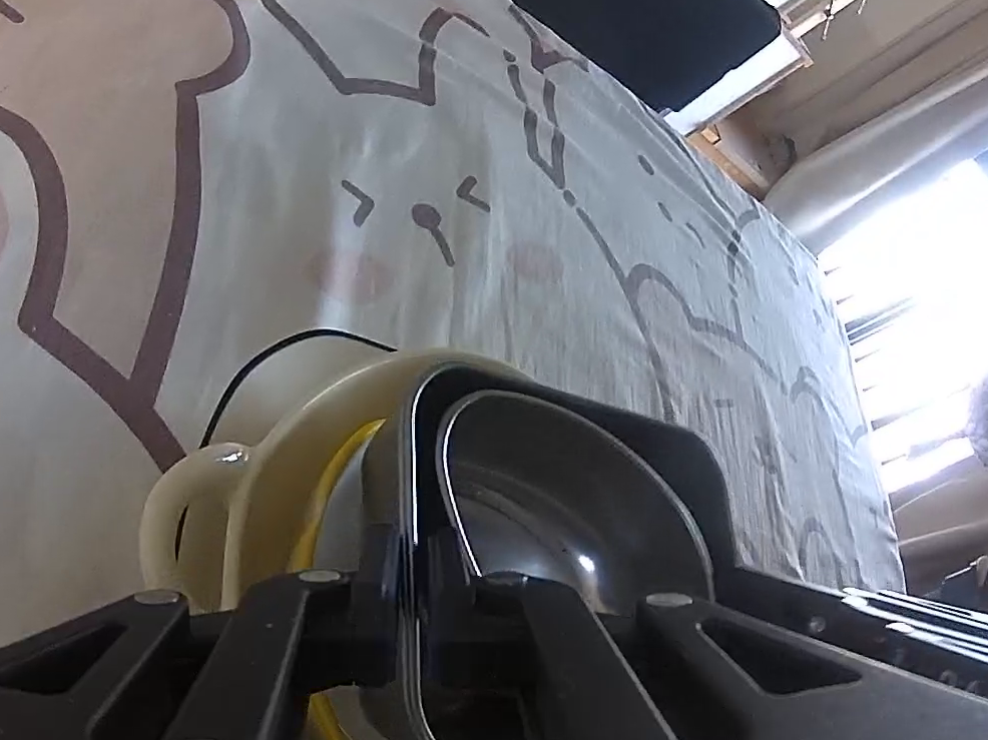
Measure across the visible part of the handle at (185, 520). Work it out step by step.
Actual size: about 2.2 cm
Endpoints: (143, 512), (229, 530)
Size in pixels = sqrt((229 - 143)^2 + (530 - 512)^2) = 88 px
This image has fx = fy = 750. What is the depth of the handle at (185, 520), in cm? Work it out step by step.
Depth = focal length * actual size / size in pixels = 750 * 2.2 / 88 = 18.8 cm
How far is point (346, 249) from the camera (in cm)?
34.1
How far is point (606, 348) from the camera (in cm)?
44.8
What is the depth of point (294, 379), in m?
0.233
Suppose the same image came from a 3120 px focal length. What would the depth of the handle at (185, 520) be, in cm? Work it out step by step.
Depth = focal length * actual size / size in pixels = 3120 * 2.2 / 88 = 78.0 cm
